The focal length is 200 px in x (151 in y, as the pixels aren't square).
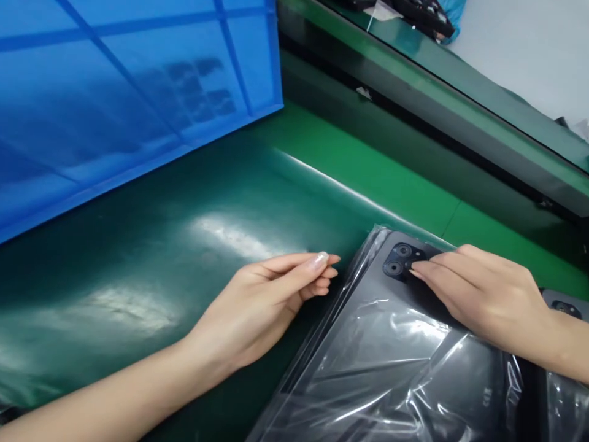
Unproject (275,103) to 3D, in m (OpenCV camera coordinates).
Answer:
(-0.024, -0.238, 0.337)

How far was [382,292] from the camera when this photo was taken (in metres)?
0.149

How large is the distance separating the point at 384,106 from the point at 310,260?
1.624 ft

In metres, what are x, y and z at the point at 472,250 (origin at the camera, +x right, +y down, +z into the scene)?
(0.129, 0.031, 0.110)

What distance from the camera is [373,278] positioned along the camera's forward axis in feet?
0.511

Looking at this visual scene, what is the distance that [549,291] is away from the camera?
0.108 metres

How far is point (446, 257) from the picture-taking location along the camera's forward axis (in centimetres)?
11.5

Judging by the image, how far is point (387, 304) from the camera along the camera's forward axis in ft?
0.474

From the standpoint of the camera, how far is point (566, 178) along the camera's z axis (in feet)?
1.083

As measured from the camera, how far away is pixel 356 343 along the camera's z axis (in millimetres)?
138

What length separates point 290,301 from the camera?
186mm

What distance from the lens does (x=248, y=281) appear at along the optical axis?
0.562 feet

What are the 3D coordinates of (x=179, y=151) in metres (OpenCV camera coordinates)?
(-0.126, -0.110, 0.307)
